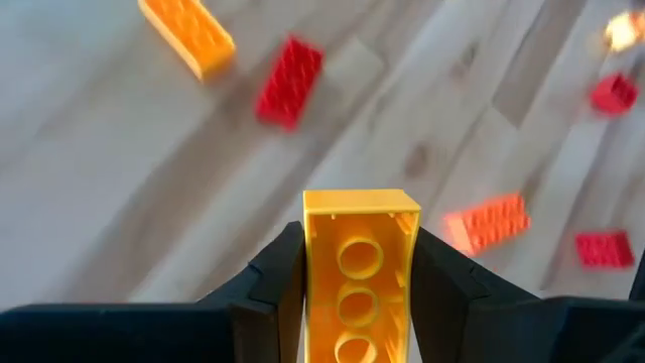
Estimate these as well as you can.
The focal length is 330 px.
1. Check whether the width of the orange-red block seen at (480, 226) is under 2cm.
No
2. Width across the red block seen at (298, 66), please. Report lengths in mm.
30mm
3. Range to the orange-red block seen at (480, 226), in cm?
25.6cm
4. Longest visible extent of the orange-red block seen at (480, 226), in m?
0.064m
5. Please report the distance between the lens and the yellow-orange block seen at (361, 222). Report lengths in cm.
9.1cm
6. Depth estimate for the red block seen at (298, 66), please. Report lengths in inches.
9.5in
